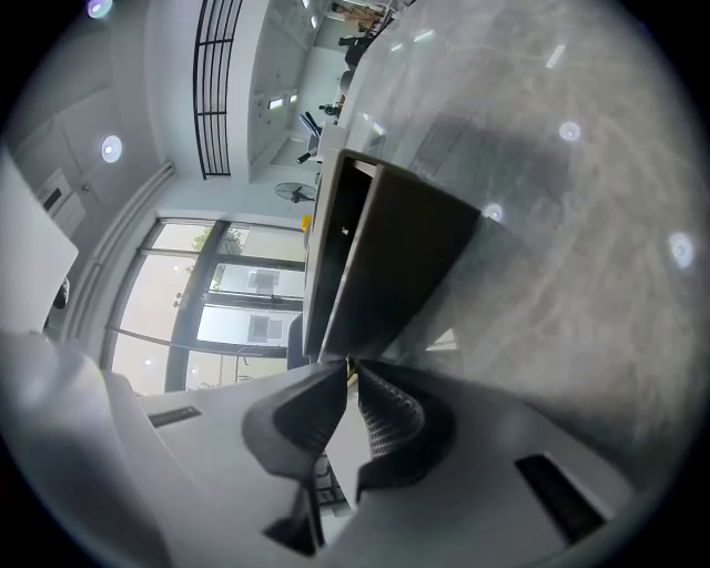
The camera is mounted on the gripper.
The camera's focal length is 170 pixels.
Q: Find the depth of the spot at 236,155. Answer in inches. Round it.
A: 103
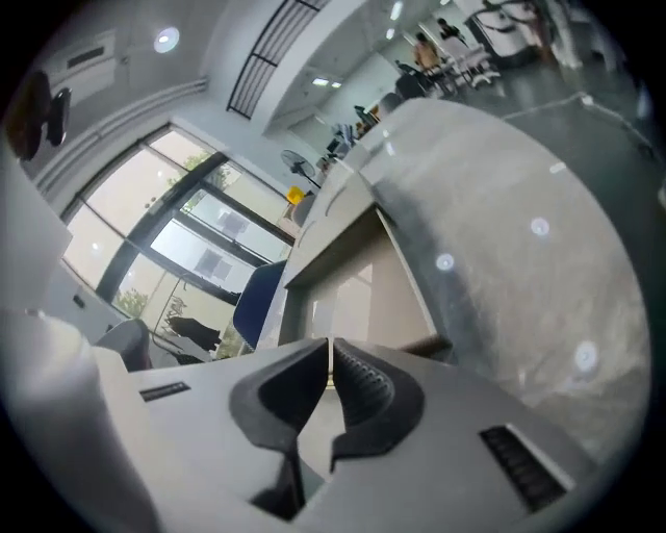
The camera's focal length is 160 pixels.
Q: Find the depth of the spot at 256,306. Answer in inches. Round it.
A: 21
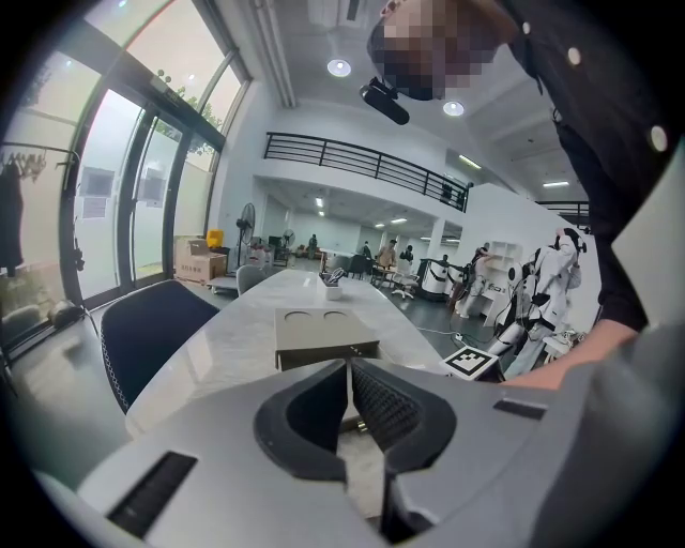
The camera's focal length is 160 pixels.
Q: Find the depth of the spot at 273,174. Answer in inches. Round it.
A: 133
